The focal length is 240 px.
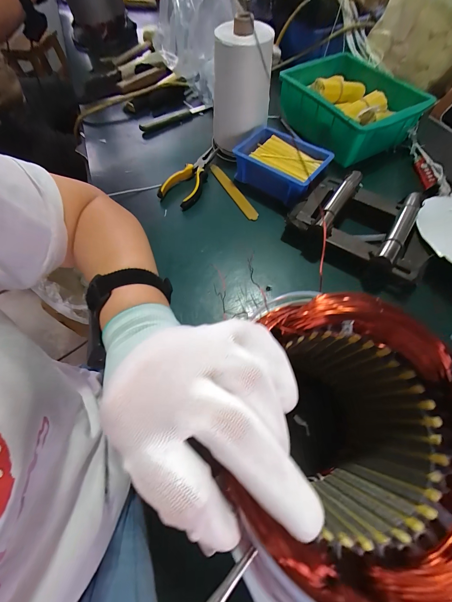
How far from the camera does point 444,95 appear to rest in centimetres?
41.8

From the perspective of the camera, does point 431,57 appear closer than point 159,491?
No

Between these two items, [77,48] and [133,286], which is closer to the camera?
[133,286]

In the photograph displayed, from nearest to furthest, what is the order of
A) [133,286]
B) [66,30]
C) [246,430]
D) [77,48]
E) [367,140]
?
[246,430]
[133,286]
[367,140]
[77,48]
[66,30]

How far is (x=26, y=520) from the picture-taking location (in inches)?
7.92

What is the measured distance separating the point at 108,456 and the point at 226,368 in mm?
346

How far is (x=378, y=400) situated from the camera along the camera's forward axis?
22.3cm

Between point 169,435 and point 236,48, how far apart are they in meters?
0.506

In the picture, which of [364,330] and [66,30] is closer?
[364,330]

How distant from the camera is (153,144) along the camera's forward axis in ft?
1.648

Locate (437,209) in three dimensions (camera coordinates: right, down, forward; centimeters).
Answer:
(32.8, -14.2, 37.0)

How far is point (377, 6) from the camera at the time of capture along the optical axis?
22.27 inches

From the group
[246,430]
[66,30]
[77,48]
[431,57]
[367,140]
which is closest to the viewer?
[246,430]

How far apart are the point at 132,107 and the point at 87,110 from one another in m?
0.101

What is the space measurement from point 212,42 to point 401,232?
1.485ft

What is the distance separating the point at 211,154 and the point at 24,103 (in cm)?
91.0

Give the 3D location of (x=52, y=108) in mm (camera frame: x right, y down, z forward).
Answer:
(-534, -594, 739)

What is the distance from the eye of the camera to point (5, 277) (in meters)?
0.225

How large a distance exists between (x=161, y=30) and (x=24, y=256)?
28.88 inches

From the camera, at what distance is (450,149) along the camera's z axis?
0.420m

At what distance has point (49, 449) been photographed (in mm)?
231

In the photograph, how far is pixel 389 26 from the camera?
1.679ft

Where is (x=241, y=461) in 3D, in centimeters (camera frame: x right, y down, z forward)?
(0.6, 6.0, 8.9)
